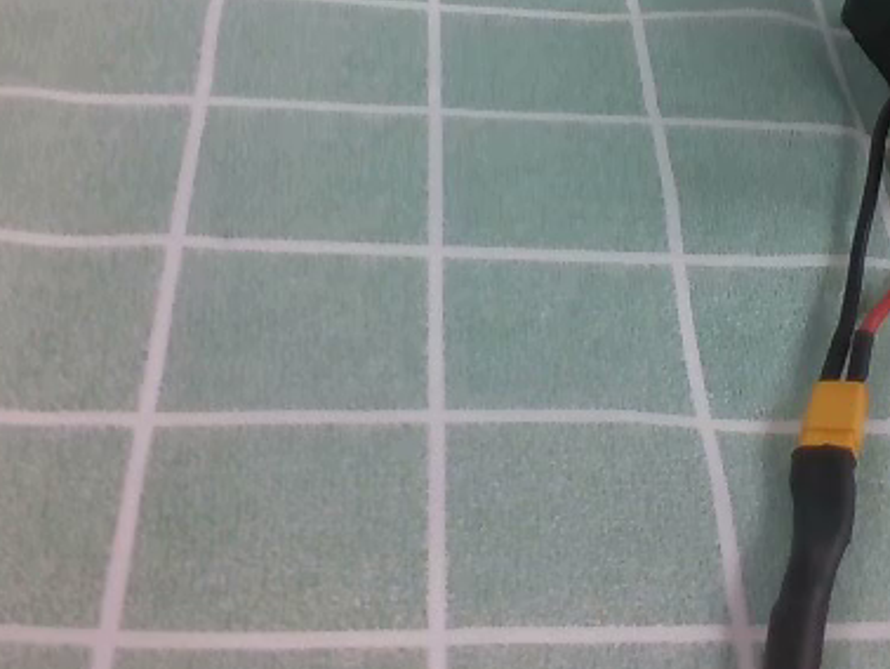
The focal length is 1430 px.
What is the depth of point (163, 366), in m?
0.265
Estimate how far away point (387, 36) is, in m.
0.346
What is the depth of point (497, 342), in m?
0.278
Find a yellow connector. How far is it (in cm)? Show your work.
Location: (841, 403)
Edge pixels: (806, 410), (864, 420)
Apparent size = sqrt((864 - 806)^2 + (420 - 410)^2) = 59 px
Physical size ≈ 1.1 cm
Distance = focal length * physical size / apparent size = 1430 * 1.1 / 59 = 26.7 cm
